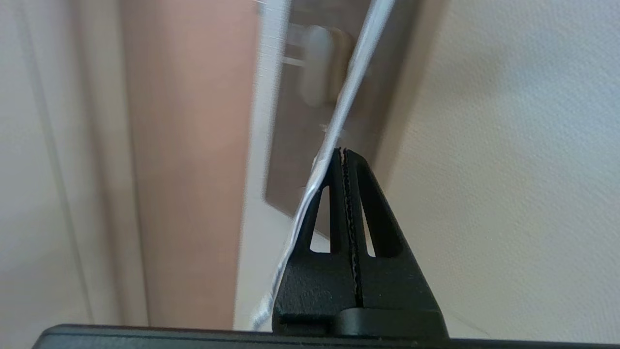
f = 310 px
the surface at (497, 118) camera range:
5 inches
depth to the surface at (156, 154):
18 inches
the surface at (137, 194) camera depth:
22 inches
nearest pick (the surface at (568, 326), the surface at (50, 318)):
The surface at (568, 326)
